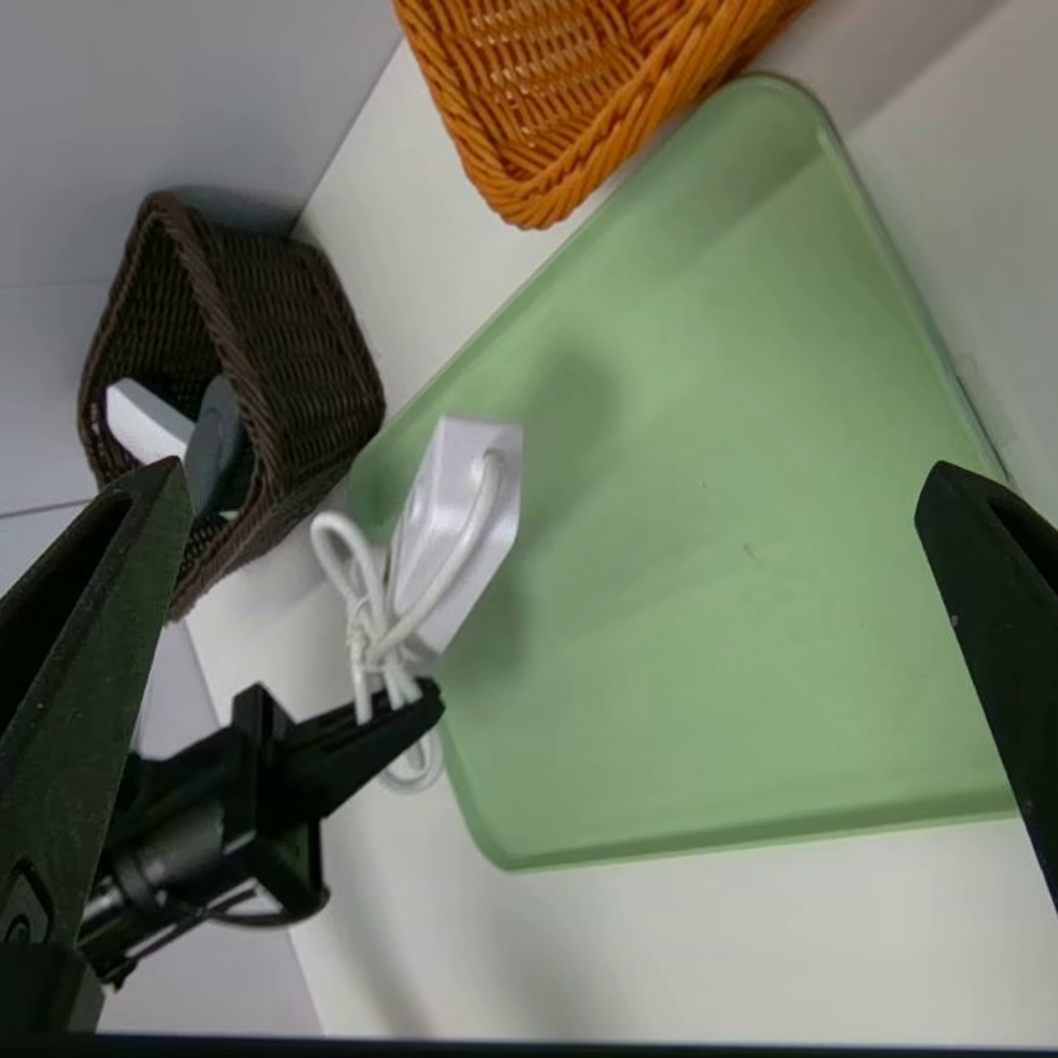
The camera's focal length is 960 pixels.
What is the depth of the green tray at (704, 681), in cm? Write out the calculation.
Real span ≈ 27.2 cm
Edges: (580, 231), (801, 836)
Apparent span = sqrt((801 - 580)^2 + (836 - 231)^2) = 644 px
Distance = focal length * real span / apparent span = 960 * 27.2 / 644 = 40.5 cm
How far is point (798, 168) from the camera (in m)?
0.330
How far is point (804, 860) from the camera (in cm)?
39.1
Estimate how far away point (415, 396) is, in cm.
53.5
